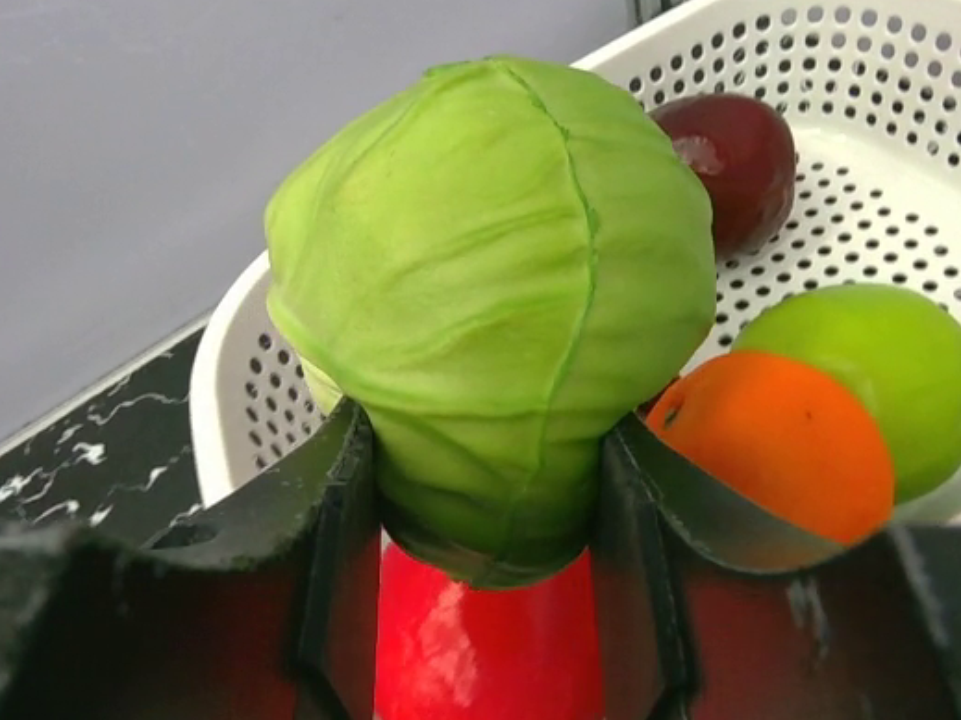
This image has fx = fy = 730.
<question>If a tool sweeps the red tomato at (486, 652) leftward in the camera image, does the red tomato at (486, 652) get closer to the green apple at (902, 356)?</question>
<answer>no</answer>
<question>Zoomed in at the bottom of this image and scrolling up, which of the pale green cabbage or the orange at (773, 437) comes into view first?</question>
<answer>the orange</answer>
<question>Want the orange at (773, 437) closer to the image centre? Push it from which side, left or right?</question>
<answer>right</answer>
<question>Which sideways nudge to the pale green cabbage is the risky one with the green apple at (902, 356) nearby, right or left from the camera's view?</question>
<answer>right</answer>
<question>Turning the camera which way, left or right, would succeed in moving the dark red apple at (745, 160) toward the centre of the frame?</question>
<answer>right</answer>
<question>Sweeping the dark red apple at (745, 160) farther from the red tomato at (486, 652): fingers go on which side of the dark red apple at (745, 160), right or left, in the camera view?</question>
<answer>left</answer>
